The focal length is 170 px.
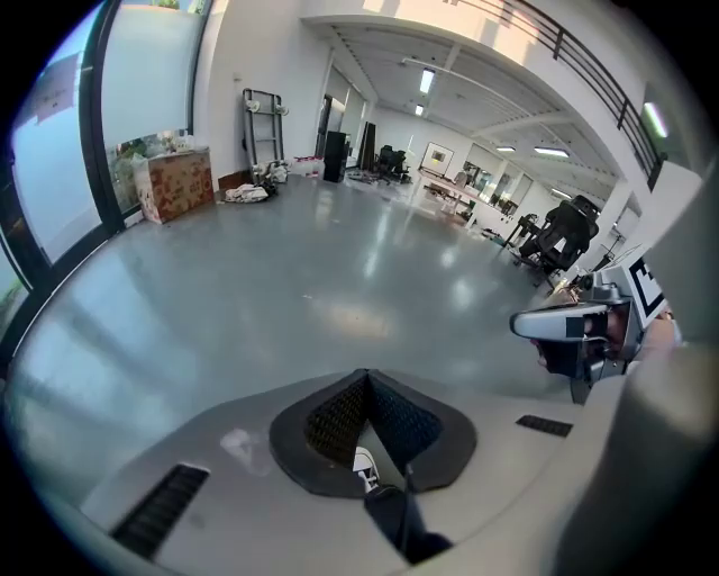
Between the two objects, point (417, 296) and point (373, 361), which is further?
point (417, 296)

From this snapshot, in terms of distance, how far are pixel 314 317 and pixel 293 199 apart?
1.249 metres

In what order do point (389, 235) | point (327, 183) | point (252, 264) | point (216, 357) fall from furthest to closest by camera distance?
1. point (327, 183)
2. point (389, 235)
3. point (252, 264)
4. point (216, 357)

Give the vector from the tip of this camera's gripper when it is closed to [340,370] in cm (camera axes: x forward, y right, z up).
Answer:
(38.3, -7.1, -20.4)

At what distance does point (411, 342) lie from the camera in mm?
619

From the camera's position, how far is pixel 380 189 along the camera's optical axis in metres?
3.378

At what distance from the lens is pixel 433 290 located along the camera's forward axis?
2.880 ft

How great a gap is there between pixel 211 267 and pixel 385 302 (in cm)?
81.6

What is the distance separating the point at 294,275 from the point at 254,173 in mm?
1591

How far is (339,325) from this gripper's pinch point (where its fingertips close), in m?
0.508

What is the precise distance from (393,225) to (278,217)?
924mm

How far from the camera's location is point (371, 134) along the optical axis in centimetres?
436.6

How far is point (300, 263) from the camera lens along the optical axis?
782 mm

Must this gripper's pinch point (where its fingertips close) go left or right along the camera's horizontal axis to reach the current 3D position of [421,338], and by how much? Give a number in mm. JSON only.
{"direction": "right", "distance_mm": 233}

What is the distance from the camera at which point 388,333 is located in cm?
62.6

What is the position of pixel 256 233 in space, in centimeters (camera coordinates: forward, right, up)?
(88.5, -61.6, 31.8)

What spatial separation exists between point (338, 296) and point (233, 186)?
5.981ft

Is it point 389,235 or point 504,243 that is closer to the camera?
point 389,235

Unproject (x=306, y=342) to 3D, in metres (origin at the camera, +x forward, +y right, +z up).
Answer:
(0.526, -0.180, -0.180)

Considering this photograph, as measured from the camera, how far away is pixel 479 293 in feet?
3.228

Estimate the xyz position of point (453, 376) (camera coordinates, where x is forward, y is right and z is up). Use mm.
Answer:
(551, 344, -334)

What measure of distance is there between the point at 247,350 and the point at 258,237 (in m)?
0.665

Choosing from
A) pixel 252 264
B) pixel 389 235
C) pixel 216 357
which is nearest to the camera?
pixel 216 357

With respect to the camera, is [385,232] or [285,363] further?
[385,232]

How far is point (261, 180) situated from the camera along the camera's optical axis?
1.456m

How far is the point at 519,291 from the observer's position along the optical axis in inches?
46.23

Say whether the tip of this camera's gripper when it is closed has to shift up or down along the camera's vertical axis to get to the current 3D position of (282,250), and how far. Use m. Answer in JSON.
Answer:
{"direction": "up", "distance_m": 0.245}
